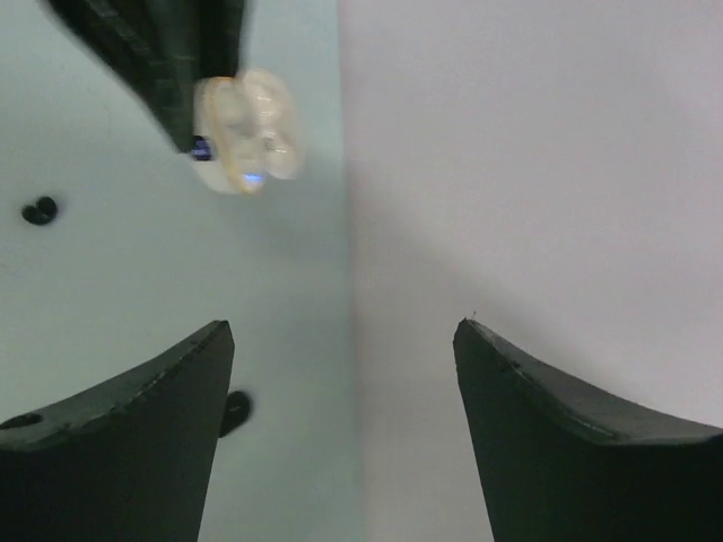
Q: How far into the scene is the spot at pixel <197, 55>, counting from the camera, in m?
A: I'd estimate 0.210 meters.
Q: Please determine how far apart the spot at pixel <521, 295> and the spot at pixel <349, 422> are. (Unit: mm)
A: I'd say 326 millimeters.
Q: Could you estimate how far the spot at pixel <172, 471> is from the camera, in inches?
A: That's 3.8 inches.
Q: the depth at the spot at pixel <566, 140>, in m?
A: I'd say 0.625 meters.
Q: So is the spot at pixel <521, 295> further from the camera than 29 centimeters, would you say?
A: yes
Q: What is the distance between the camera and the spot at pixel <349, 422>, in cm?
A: Maybe 75.7 centimeters.
